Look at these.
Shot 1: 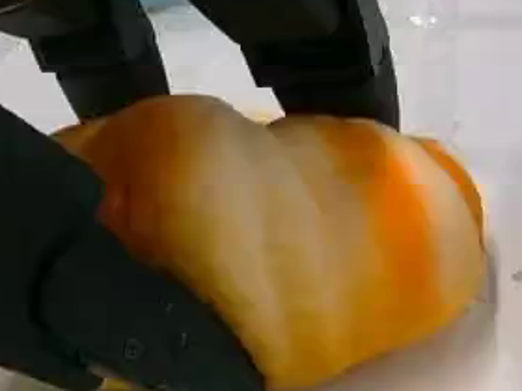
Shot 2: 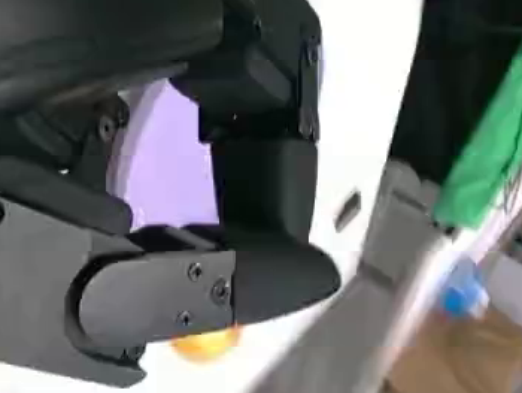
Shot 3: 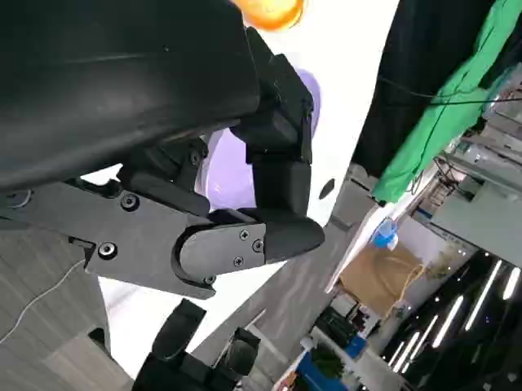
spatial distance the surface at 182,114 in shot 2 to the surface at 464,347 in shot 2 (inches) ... 45
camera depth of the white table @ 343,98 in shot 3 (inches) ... 21
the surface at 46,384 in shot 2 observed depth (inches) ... 15
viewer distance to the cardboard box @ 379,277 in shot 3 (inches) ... 51
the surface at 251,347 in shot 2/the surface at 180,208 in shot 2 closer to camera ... surface at 180,208 in shot 2
